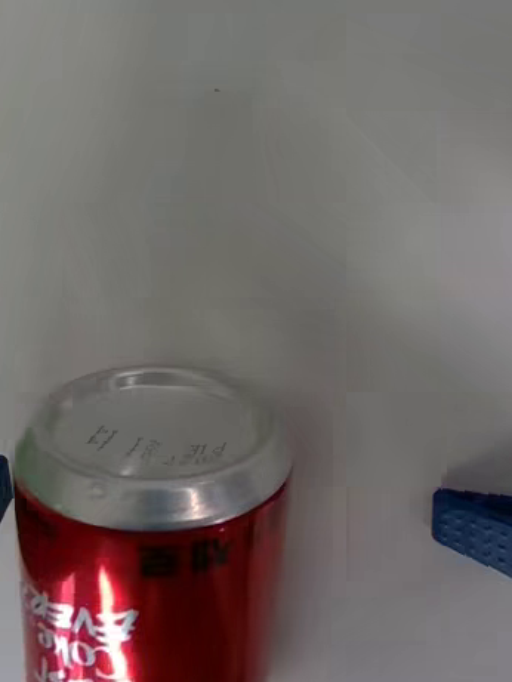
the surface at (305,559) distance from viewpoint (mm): 150
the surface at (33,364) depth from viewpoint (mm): 145
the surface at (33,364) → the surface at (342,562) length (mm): 92
